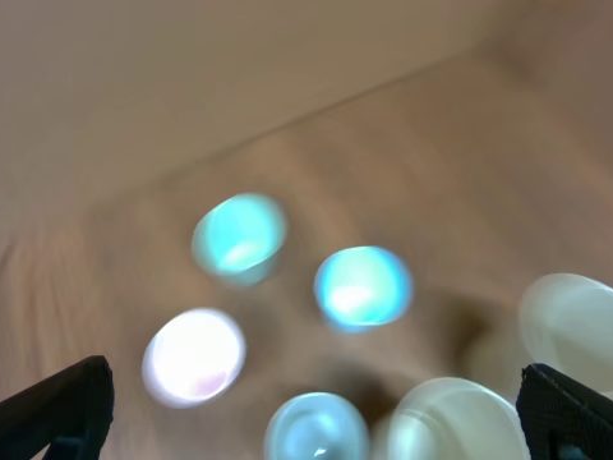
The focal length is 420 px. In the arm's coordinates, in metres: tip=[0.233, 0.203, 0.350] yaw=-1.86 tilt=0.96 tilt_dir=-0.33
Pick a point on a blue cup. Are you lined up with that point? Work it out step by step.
Blue cup: pixel (316, 428)
Going straight down, the gripper lands at: (294, 435)
Gap right in the image ≈ 0.019 m
Gap up in the image ≈ 0.007 m
Image right, in the arm's axes = (cos(yaw), sin(yaw)) = (cos(-1.86), sin(-1.86)) = (-0.285, -0.958)
Image up, in the arm's axes = (-sin(yaw), cos(yaw)) = (0.958, -0.285)
Move = gap right × image right + gap up × image up = 0.019 × (-0.285, -0.958) + 0.007 × (0.958, -0.285) = (0.001, -0.020) m
Goal = tip + move = (0.233, 0.203) + (0.001, -0.020) = (0.234, 0.183) m
Length of the move = √(0.001² + (-0.020)²) = 0.02002 m
Lined up (within 0.02 m)? 0.02002 ≥ 0.02, so no
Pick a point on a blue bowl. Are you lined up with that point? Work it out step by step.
Blue bowl: pixel (362, 279)
Going straight down, the gripper lands at: (294, 435)
Gap right in the image ≈ 0.062 m
Gap up in the image ≈ 0.143 m
Image right, in the arm's axes = (cos(yaw), sin(yaw)) = (cos(-1.86), sin(-1.86)) = (-0.285, -0.958)
Image up, in the arm's axes = (-sin(yaw), cos(yaw)) = (0.958, -0.285)
Move = gap right × image right + gap up × image up = 0.062 × (-0.285, -0.958) + 0.143 × (0.958, -0.285) = (0.119, -0.100) m
Goal = tip + move = (0.233, 0.203) + (0.119, -0.100) = (0.352, 0.103) m
Length of the move = √(0.119² + (-0.100)²) = 0.155 m
Lined up (within 0.02 m)? 0.155 ≥ 0.02, so no
